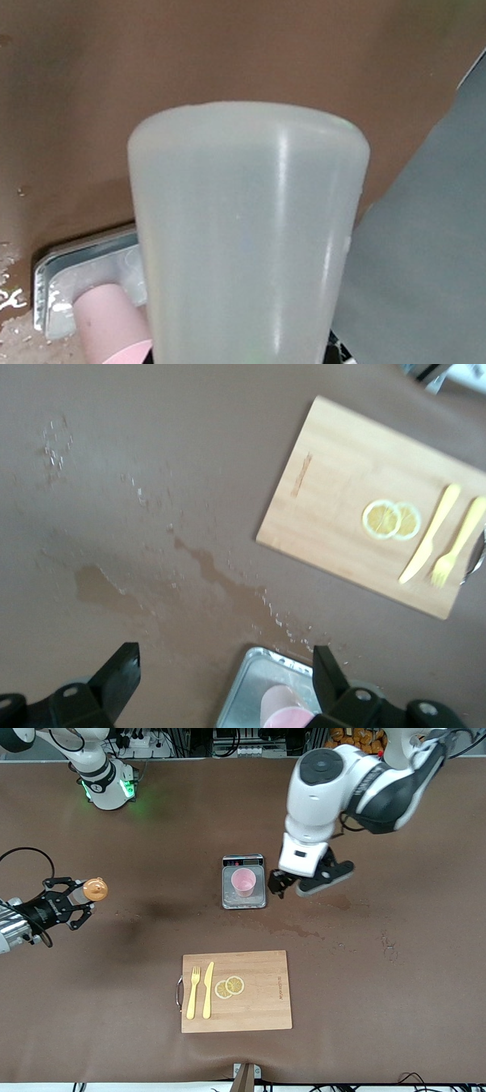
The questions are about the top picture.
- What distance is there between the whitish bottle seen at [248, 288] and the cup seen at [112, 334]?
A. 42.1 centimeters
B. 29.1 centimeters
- A
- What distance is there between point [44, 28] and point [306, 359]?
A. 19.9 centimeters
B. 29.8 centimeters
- B
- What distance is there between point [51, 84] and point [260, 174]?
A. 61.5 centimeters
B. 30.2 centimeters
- B
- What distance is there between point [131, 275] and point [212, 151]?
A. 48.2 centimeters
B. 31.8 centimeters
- A
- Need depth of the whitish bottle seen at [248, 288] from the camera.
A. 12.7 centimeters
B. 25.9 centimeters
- A
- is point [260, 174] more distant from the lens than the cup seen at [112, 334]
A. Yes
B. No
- B
